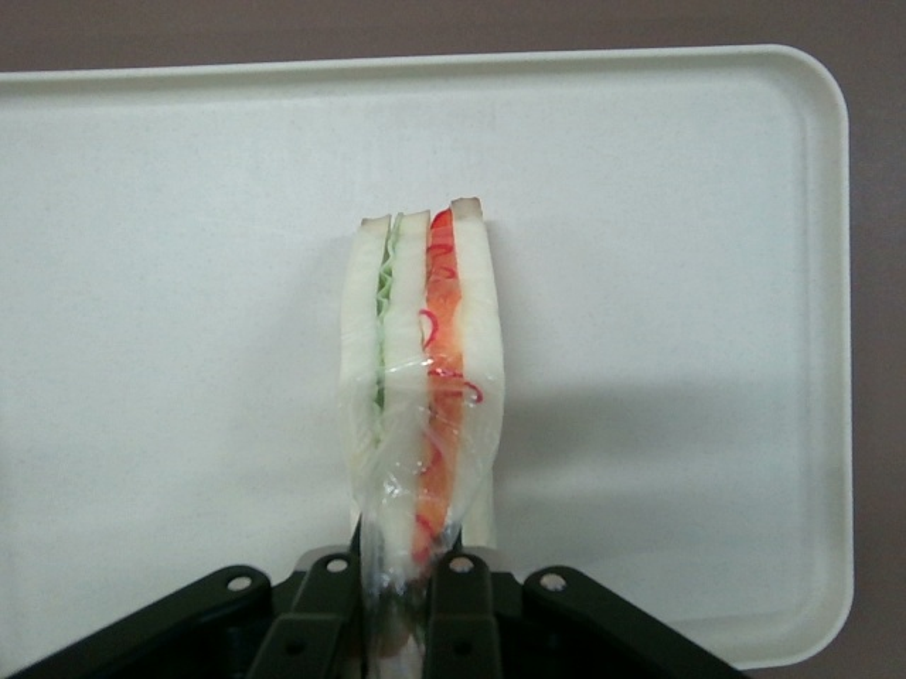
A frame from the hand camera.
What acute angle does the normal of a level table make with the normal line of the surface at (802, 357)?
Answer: approximately 1 deg
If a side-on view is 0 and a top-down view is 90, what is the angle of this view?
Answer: approximately 86 deg
